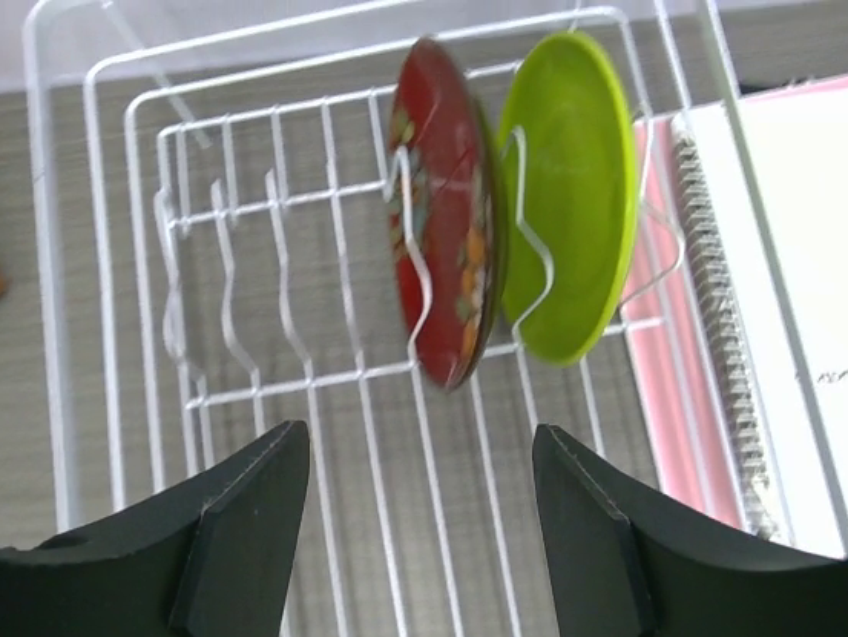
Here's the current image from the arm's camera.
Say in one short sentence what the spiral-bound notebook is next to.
The spiral-bound notebook is next to the white wire dish rack.
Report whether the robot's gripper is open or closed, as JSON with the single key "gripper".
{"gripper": "open"}
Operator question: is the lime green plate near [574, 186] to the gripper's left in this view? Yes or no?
No.
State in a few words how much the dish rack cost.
Can't tell from the photo.
